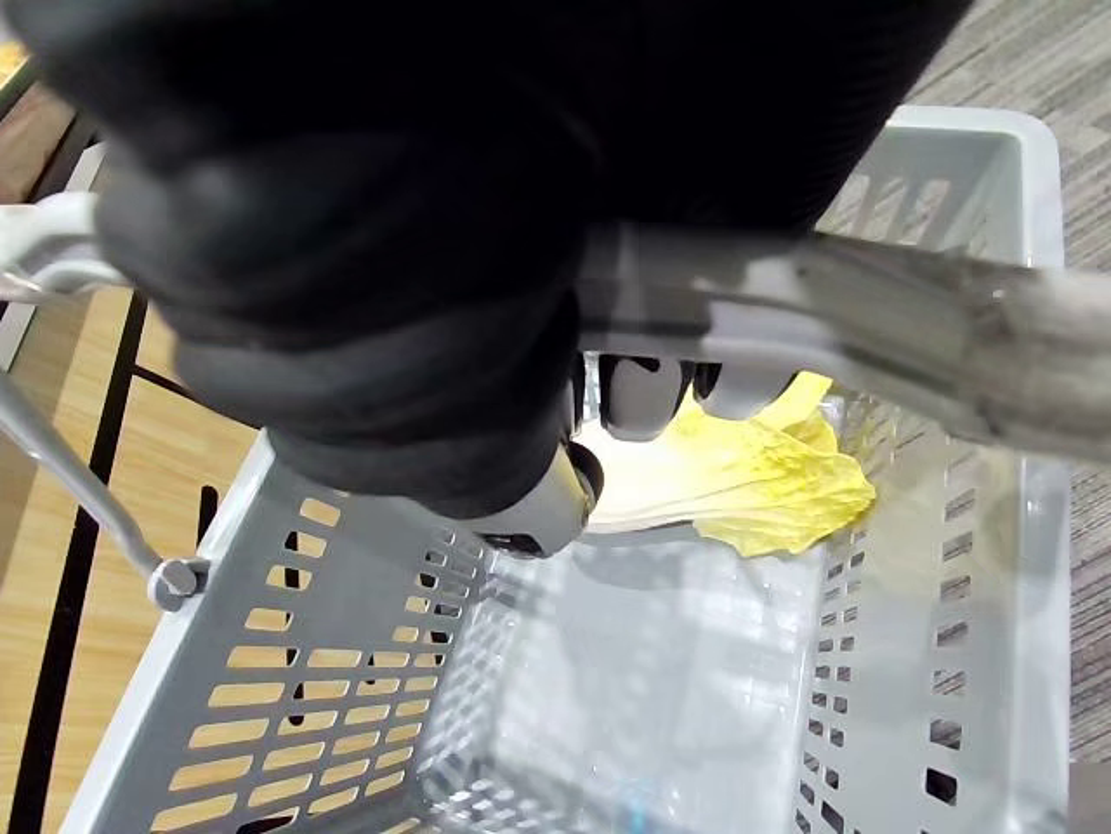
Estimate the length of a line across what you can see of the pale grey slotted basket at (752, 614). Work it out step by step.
Actual size ≈ 27.4 cm
Endpoints: (174, 614), (1066, 614)
Apparent size = 1066 − 174 = 892 px
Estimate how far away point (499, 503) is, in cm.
8.1
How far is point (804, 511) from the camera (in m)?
0.285
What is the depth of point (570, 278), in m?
0.062
